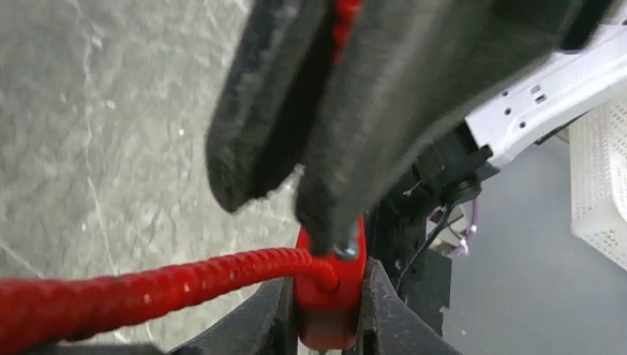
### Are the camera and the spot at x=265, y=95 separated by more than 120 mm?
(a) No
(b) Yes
(a) No

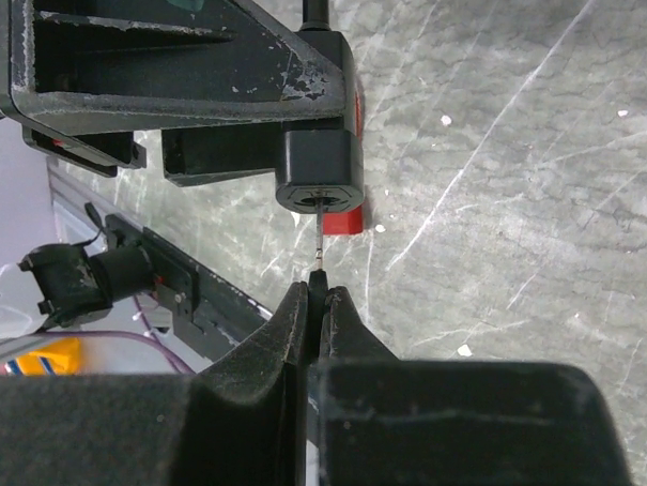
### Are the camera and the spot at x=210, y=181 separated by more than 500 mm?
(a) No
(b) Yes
(a) No

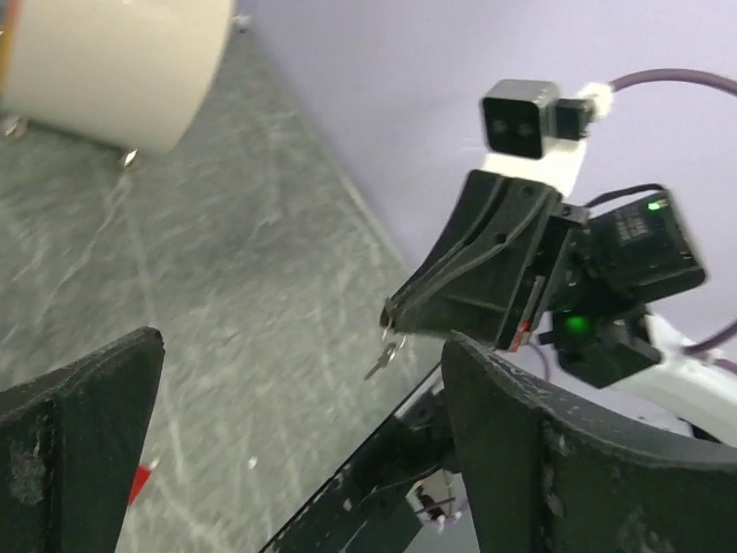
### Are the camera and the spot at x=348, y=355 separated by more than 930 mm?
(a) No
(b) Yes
(a) No

